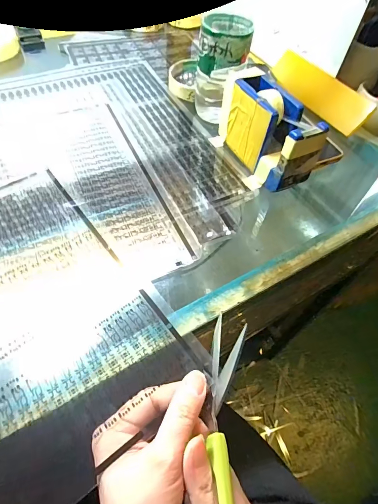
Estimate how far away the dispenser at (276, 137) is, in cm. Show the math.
Opposite edges: (226, 80), (307, 180)
Physical size ≈ 15.0 cm
Size in pixels = sqrt((307 - 226)^2 + (180 - 80)^2) = 129 px
Focal length ≈ 310 px
Depth = focal length * physical size / size in pixels = 310 * 15.0 / 129 = 36.0 cm
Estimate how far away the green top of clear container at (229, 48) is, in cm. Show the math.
Opposite edges: (209, 14), (209, 76)
Physical size ≈ 7.8 cm
Size in pixels = 76 - 14 = 62 px
Depth = focal length * physical size / size in pixels = 310 * 7.8 / 62 = 39.0 cm
